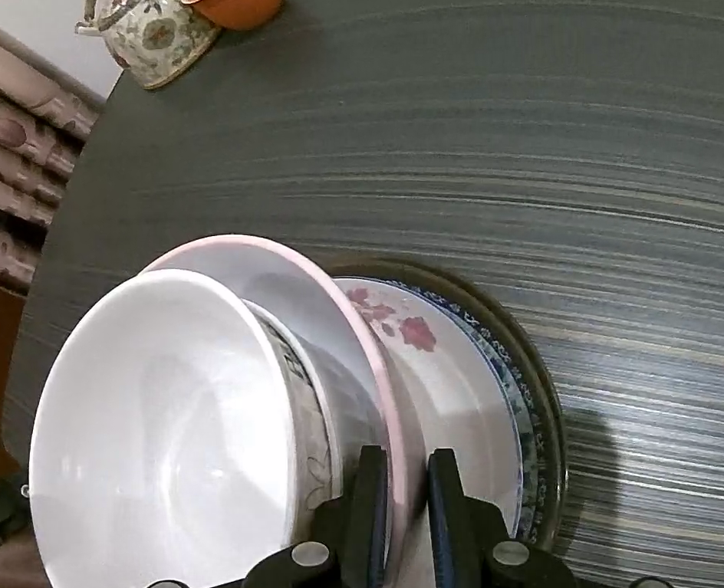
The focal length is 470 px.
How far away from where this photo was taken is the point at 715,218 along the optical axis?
181 mm

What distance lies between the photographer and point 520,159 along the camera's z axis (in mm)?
238

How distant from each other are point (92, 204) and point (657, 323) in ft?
1.65

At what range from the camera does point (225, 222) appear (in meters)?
0.32

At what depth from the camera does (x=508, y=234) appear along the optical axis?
0.23 meters

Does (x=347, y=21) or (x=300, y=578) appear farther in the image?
(x=347, y=21)

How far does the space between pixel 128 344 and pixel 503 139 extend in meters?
0.21

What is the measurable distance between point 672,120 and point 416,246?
6.31 inches

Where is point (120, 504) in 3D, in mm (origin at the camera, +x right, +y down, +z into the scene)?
(-94, 77, 151)

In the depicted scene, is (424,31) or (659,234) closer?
(659,234)

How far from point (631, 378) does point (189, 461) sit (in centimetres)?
18.5

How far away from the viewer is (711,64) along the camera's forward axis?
0.660ft

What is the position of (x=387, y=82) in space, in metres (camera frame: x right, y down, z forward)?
(0.015, -0.144, 0.299)

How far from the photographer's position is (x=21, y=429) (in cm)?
39.4

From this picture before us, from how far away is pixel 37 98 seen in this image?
2.353ft

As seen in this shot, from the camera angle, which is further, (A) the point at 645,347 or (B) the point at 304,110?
(B) the point at 304,110

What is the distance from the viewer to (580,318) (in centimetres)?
19.9
